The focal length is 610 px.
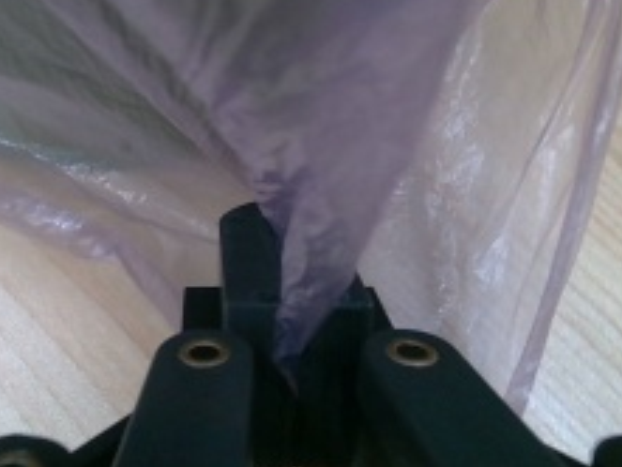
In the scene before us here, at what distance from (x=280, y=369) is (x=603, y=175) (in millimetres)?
101

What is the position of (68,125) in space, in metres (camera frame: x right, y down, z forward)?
(-0.049, -0.022, 0.118)

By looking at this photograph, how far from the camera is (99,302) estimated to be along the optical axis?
0.12 m

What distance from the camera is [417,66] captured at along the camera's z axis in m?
0.14

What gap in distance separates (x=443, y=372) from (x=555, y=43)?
120mm

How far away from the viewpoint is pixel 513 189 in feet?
0.42

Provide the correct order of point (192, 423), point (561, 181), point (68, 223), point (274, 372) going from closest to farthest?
1. point (192, 423)
2. point (274, 372)
3. point (68, 223)
4. point (561, 181)

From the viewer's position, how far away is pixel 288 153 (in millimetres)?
115

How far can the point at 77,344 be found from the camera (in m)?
0.12

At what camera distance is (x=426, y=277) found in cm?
11.5

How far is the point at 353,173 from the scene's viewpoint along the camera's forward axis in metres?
0.12

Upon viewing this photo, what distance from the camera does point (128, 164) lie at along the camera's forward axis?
0.12 m

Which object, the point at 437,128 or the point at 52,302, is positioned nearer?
the point at 52,302

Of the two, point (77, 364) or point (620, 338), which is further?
point (620, 338)

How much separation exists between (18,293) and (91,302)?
15 mm

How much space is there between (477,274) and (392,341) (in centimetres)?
4.3

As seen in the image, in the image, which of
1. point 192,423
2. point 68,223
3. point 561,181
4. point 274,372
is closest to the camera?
point 192,423

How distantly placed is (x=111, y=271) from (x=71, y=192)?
1.7cm

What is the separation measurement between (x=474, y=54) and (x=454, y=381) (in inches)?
4.24

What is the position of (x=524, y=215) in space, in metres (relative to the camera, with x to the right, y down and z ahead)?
(0.040, -0.004, 0.125)

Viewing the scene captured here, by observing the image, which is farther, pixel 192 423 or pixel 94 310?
pixel 94 310

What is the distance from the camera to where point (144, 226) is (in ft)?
0.35

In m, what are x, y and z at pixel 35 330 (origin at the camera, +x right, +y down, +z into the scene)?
(-0.054, 0.019, 0.115)
